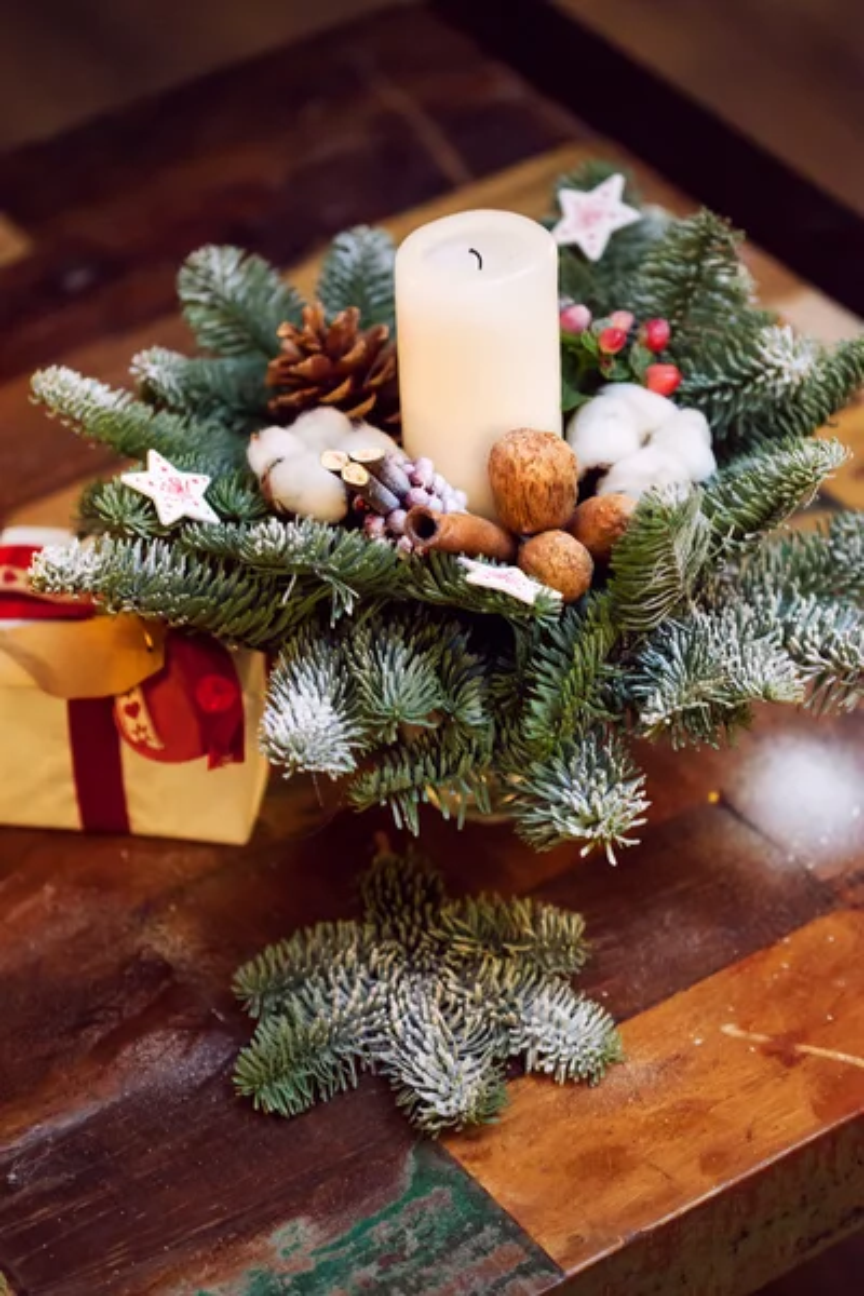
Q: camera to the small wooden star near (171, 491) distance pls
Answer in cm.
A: Close to 109.8cm.
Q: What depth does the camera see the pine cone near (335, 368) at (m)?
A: It's 1.156m away.
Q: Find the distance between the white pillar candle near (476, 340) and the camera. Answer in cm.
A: Approximately 108.5cm.
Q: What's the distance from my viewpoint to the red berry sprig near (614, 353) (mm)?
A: Approximately 1166mm.
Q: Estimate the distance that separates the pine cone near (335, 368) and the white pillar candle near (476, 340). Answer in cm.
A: Somewhere around 8.9cm.
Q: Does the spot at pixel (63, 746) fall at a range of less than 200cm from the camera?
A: yes
